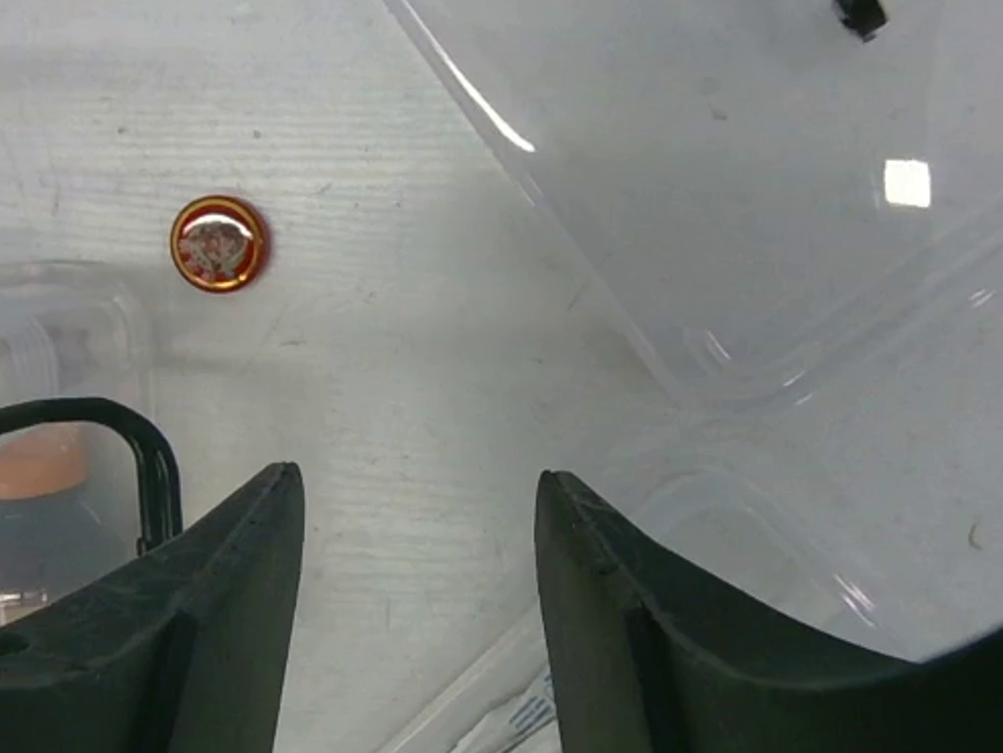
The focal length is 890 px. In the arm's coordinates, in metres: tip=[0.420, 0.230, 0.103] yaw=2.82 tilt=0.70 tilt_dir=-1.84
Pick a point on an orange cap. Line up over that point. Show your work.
Orange cap: pixel (37, 465)
Going straight down, the gripper lands at: (439, 384)
Error right in the image ≈ -0.098 m
Error up in the image ≈ -0.016 m
Image right, in the arm's axes = (cos(yaw), sin(yaw)) = (cos(2.82), sin(2.82)) = (-0.949, 0.316)
Image up, in the arm's axes = (-sin(yaw), cos(yaw)) = (-0.316, -0.949)
Move = error right × image right + error up × image up = -0.098 × (-0.949, 0.316) + (-0.016) × (-0.316, -0.949) = (0.098, -0.016) m
Target = tip + move = (0.420, 0.230) + (0.098, -0.016) = (0.518, 0.214) m
Length of the move = √(0.098² + (-0.016)²) = 0.099 m
Already lined up (within 0.02 m)? 0.099 ≥ 0.02, so no
